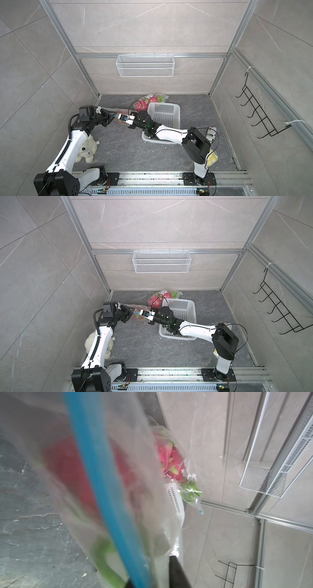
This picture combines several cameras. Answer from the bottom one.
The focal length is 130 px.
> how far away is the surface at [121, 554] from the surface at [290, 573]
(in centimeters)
98 cm
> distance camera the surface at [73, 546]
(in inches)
11 in
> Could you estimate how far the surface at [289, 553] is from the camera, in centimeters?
69 cm
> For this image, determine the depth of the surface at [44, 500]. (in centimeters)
22 cm
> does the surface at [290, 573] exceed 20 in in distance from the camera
Yes
